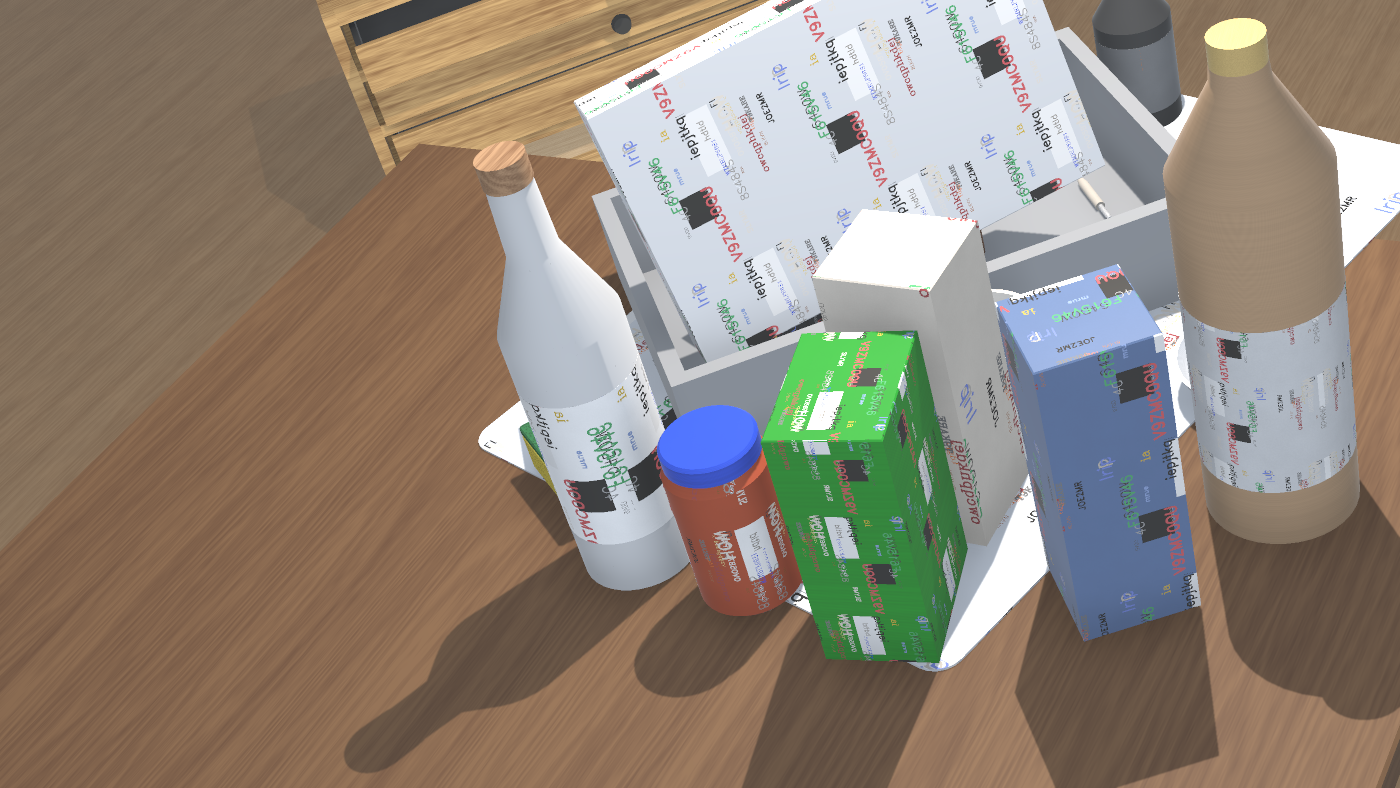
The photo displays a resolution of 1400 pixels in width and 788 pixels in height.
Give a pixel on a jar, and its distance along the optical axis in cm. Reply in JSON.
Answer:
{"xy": [728, 510], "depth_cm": 116.8}

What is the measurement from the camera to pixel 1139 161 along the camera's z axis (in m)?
1.429

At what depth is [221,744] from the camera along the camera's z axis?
1.258 metres

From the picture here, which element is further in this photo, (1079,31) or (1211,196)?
(1079,31)

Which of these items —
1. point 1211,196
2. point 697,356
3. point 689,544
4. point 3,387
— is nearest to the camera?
point 1211,196

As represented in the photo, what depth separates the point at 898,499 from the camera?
1.084 metres

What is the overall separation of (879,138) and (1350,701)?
46.4 cm

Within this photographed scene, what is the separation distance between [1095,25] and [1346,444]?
47.1 cm

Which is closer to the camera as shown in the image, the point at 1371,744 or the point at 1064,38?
the point at 1371,744

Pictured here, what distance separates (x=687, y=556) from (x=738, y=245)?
0.204 meters

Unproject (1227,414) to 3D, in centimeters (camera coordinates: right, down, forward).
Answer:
(29.1, 1.1, 112.2)

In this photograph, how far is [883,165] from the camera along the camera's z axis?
1315 mm

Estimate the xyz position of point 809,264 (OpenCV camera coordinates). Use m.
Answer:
(0.072, -0.085, 1.327)

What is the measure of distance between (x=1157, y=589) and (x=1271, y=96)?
0.927ft

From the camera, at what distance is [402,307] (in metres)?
1.598

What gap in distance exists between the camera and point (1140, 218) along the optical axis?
1.315 meters

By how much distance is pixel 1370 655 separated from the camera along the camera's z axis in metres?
1.087

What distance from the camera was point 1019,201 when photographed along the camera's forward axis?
4.409 ft
